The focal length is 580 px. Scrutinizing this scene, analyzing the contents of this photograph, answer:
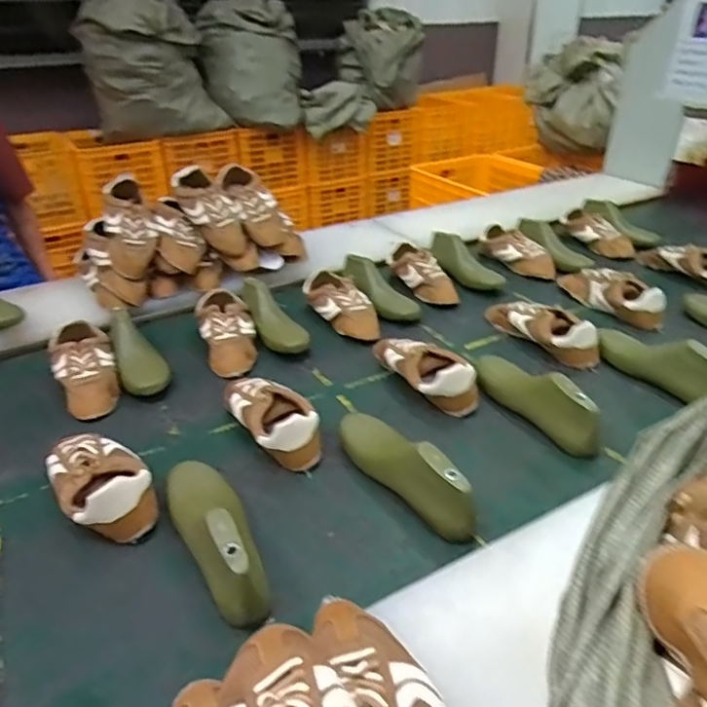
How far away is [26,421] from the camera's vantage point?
935 millimetres

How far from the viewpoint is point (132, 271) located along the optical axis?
1180 millimetres

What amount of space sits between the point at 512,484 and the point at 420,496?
0.692 ft

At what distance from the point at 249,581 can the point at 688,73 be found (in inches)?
75.83

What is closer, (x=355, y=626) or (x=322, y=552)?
(x=355, y=626)

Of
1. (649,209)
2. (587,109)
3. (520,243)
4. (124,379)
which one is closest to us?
(124,379)

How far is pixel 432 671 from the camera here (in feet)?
1.761

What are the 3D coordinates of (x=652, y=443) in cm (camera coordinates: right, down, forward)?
(22.5, 6.8, 43.3)

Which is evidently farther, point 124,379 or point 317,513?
point 124,379

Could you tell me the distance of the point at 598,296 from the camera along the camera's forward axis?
1.268 meters

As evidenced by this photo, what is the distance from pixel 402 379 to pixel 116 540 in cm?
51.1

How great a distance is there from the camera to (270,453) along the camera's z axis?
834 millimetres

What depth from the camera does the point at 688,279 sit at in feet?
4.503

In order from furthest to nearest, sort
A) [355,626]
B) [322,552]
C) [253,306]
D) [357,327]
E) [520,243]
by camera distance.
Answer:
[520,243] → [253,306] → [357,327] → [322,552] → [355,626]

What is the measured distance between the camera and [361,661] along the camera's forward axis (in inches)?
19.95

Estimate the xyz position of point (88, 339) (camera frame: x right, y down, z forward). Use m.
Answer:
(-0.468, -0.025, 1.015)

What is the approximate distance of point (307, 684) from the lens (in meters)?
0.431

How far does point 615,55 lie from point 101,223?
2263 mm

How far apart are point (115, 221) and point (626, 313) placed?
1.077 metres

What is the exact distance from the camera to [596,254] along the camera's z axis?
1.544 m

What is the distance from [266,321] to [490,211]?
0.984m

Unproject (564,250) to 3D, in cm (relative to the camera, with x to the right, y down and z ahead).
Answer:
(56.6, -27.6, 154.4)

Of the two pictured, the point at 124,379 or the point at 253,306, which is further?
the point at 253,306
